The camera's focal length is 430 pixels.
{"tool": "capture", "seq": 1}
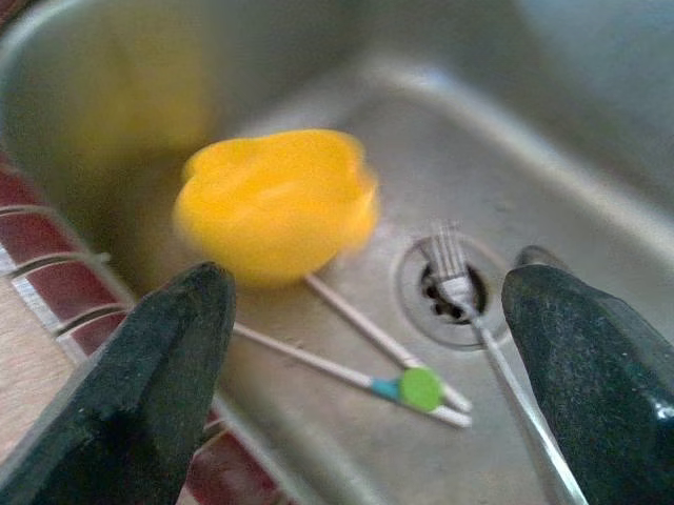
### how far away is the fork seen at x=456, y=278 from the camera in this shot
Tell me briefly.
The fork seen at x=456, y=278 sits 30.1 centimeters from the camera.

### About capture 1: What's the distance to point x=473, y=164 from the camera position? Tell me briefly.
Point x=473, y=164 lies at roughly 34.4 centimeters from the camera.

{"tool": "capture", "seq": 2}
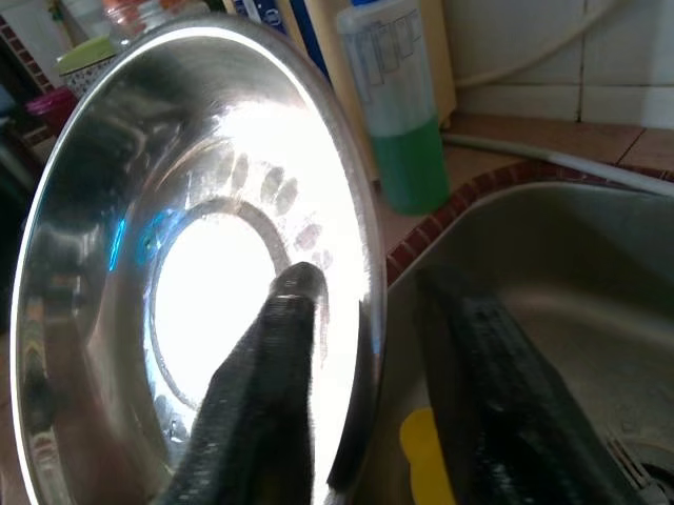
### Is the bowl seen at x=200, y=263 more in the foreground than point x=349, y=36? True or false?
true

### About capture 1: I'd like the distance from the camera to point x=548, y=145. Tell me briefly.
The distance from the camera to point x=548, y=145 is 33.2 centimeters.

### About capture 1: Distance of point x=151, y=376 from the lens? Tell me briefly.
The range from the camera to point x=151, y=376 is 6.0 centimeters.

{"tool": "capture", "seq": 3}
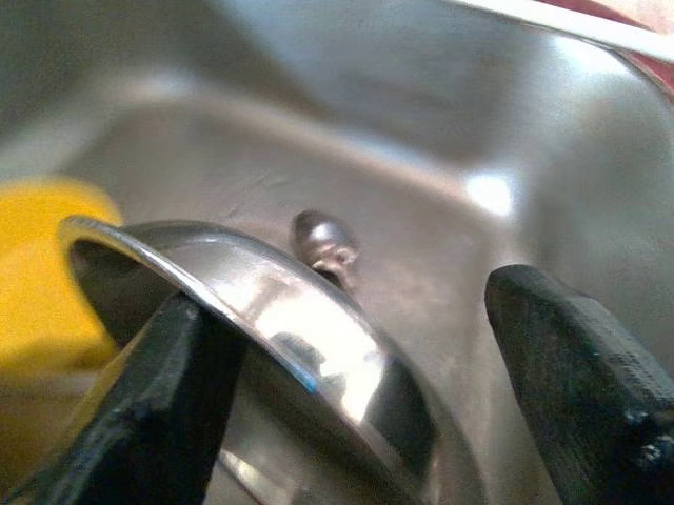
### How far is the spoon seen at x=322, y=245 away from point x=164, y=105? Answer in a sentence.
The Euclidean distance from the spoon seen at x=322, y=245 to point x=164, y=105 measures 18.4 centimeters.

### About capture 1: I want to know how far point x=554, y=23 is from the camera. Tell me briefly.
The distance from the camera to point x=554, y=23 is 28.1 centimeters.

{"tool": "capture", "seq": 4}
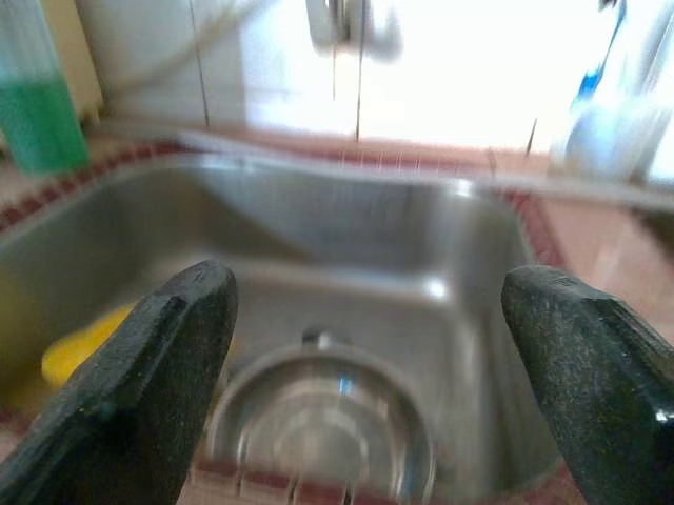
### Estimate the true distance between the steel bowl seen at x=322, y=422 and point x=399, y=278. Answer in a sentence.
The real-world distance between the steel bowl seen at x=322, y=422 and point x=399, y=278 is approximately 19.2 centimeters.

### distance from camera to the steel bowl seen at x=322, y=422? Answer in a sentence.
The distance between the camera and the steel bowl seen at x=322, y=422 comes out to 35.2 centimeters.

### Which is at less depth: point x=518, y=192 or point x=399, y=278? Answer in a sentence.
Looking at point x=518, y=192 and point x=399, y=278, the camera sits closer to point x=518, y=192.

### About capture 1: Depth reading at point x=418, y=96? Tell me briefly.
The z-distance from the camera to point x=418, y=96 is 35.6 centimeters.

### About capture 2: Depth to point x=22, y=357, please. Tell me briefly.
In camera coordinates, point x=22, y=357 has a depth of 17.6 centimeters.

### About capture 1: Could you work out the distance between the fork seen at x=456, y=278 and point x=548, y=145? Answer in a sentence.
From the fork seen at x=456, y=278 to point x=548, y=145 it is 13.5 centimeters.

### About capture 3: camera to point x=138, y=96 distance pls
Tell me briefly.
The depth of point x=138, y=96 is 35.0 centimeters.

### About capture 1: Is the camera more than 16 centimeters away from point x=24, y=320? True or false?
false

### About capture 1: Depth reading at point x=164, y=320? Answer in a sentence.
The distance between the camera and point x=164, y=320 comes out to 7.1 centimeters.

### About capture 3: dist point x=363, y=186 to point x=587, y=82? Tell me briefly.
The straight-line distance between point x=363, y=186 and point x=587, y=82 is 16.8 centimeters.

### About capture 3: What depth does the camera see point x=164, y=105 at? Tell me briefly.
The distance between the lens and point x=164, y=105 is 35.5 centimeters.

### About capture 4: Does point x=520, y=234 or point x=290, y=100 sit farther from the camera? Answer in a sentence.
When point x=520, y=234 and point x=290, y=100 are compared by camera distance, the farther is point x=290, y=100.

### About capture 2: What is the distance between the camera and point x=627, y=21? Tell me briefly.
From the lens, point x=627, y=21 is about 33.9 centimeters away.

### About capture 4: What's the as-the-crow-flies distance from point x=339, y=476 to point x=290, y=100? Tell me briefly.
The straight-line distance between point x=339, y=476 and point x=290, y=100 is 39.4 centimeters.

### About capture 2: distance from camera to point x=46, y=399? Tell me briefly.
From the lens, point x=46, y=399 is about 17.3 centimeters away.

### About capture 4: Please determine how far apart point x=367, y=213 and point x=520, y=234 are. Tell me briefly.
From point x=367, y=213 to point x=520, y=234 it is 16.2 centimeters.

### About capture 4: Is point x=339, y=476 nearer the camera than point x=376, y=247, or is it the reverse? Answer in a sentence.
Of point x=339, y=476 and point x=376, y=247, nearest the camera position is point x=339, y=476.

